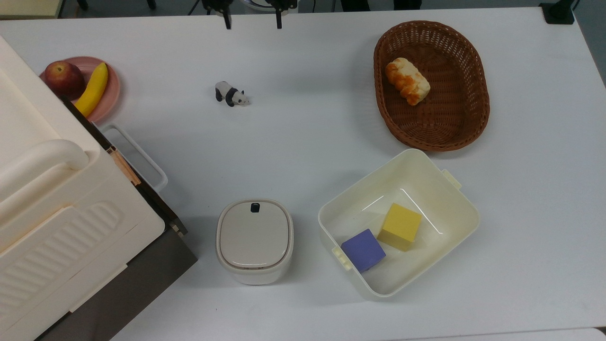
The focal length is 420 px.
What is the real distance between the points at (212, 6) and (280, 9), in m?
0.105
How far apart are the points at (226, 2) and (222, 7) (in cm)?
1.8
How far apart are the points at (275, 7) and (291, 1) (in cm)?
2.7
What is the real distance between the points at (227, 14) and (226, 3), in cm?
4.3
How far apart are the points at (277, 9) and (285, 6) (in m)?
0.013
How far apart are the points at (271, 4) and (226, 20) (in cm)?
8.0
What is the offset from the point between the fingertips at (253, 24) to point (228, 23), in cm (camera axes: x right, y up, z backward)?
-3.8, -0.3, 1.4
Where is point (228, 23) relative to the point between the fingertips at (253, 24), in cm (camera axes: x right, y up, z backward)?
-3.8, -0.4, 1.4
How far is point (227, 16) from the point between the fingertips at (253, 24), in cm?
4.3
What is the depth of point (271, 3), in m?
0.628
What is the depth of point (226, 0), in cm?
62.0
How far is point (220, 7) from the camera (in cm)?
63.9
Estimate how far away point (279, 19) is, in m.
0.664
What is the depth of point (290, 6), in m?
0.637
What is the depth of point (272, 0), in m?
0.622
